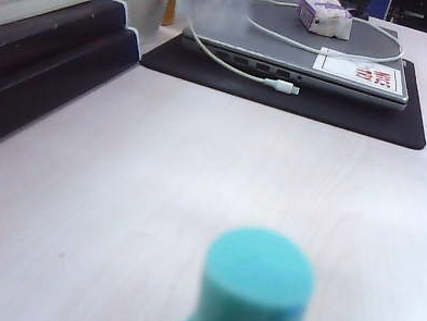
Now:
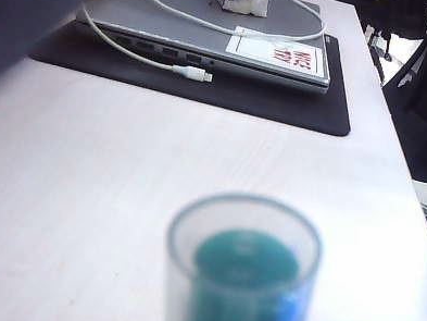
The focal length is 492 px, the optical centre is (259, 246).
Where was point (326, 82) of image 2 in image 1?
[404, 99]
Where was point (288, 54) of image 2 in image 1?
[369, 74]
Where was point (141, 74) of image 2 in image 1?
[238, 85]
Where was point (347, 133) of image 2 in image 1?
[422, 147]
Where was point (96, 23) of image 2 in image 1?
[199, 38]
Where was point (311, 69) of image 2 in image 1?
[390, 87]
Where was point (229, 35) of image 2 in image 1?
[315, 54]
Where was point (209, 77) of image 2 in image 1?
[296, 90]
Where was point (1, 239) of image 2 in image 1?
[131, 208]
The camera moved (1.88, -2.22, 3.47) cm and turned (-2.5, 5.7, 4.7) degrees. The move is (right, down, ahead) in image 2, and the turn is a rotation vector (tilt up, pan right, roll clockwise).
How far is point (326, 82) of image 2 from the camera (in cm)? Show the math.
Same point in image 1: (404, 99)
Lens distortion: small
With the camera's turn undone = (404, 99) rotated by (2.5, -5.7, -4.7) degrees = (341, 70)
Shift in x = 341 − 326 = 15 px
Pixels from centre = 341 − 259 = 82 px
Depth = (focal length × move right − pixels from centre × move ahead) ÷ shift = (492 × 1.88 − 82 × 3.47) ÷ 15 = (924.96 − 284.54) ÷ 15 = 640.42 ÷ 15 = 42.7 cm
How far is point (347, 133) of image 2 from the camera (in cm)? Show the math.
Same point in image 1: (422, 147)
Lens distortion: small
With the camera's turn undone = (422, 147) rotated by (2.5, -5.7, -4.7) degrees = (361, 117)
Shift in y = 117 − 133 = -16 px
Pixels from centre = 117 − 246 = -129 px
Depth = (focal length × move down − pixels from centre × move ahead) ÷ shift = (492 × (-2.22) − (-129) × 3.47) ÷ (-16) = (-1092.24 − (-447.63)) ÷ (-16) = -644.61 ÷ (-16) = 40.3 cm
